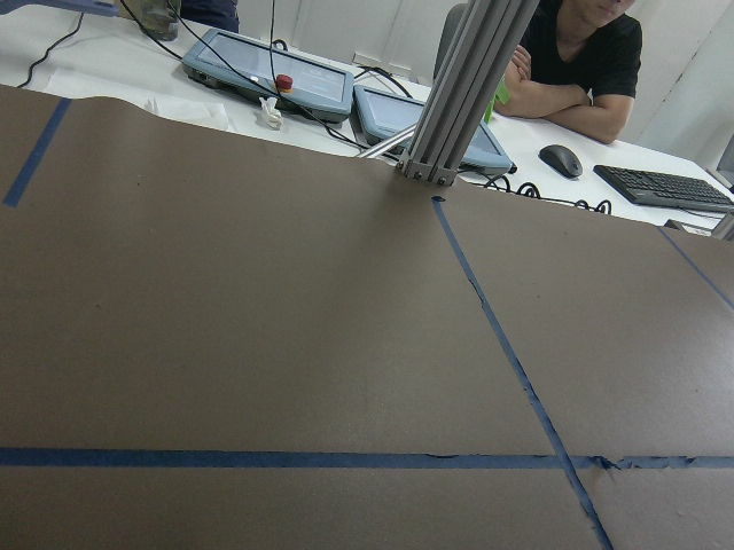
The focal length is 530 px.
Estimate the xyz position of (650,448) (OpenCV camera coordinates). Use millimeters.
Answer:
(226, 136, 425)

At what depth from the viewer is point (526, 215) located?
68.5 centimetres

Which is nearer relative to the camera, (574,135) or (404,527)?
(404,527)

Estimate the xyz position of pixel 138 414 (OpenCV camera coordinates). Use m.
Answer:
(-0.131, 0.078, 0.304)

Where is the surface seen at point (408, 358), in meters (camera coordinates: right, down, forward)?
(0.032, 0.062, 0.414)

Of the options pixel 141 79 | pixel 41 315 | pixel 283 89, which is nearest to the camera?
pixel 41 315

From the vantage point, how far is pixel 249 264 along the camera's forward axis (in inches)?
17.14

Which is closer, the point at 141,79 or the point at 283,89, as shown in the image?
the point at 141,79

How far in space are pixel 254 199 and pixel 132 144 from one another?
0.422 ft

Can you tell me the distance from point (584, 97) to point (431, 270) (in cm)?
116.8

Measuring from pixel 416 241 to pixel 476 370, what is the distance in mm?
170

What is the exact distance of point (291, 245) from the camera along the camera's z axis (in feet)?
1.552

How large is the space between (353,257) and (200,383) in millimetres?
201

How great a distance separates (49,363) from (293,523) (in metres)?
0.168

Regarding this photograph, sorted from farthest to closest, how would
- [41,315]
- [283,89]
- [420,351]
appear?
[283,89], [420,351], [41,315]

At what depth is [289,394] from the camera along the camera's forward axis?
350 millimetres

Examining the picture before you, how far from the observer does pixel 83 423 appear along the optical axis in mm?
290

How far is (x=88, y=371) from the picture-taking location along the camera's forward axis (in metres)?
0.314

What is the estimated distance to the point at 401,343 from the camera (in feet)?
1.390

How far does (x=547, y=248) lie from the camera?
24.95 inches

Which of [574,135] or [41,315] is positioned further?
[574,135]

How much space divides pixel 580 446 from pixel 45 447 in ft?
1.158

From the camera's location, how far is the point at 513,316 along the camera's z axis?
1.649ft
